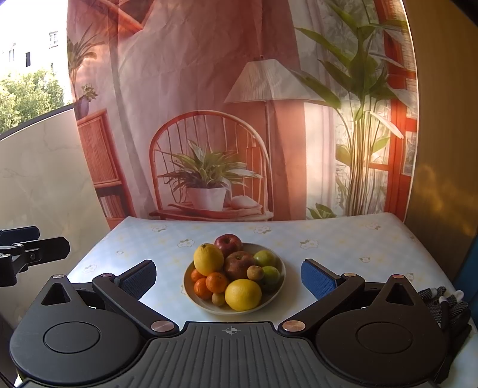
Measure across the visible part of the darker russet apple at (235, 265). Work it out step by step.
Physical span ≈ 5.6 cm
Endpoints: (223, 267), (255, 263)
Span in the image = √((255 - 223)² + (267 - 263)²) = 32 px
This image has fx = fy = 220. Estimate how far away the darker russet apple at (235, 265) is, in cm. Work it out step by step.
Depth = focal length × physical span / span in the image = 220 × 5.6 / 32 = 38.5 cm
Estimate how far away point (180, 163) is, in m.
0.707
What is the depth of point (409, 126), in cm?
48.1
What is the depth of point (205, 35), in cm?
49.2
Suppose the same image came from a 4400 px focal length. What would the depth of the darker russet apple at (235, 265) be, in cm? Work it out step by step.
Depth = focal length × physical span / span in the image = 4400 × 5.6 / 32 = 770.0 cm
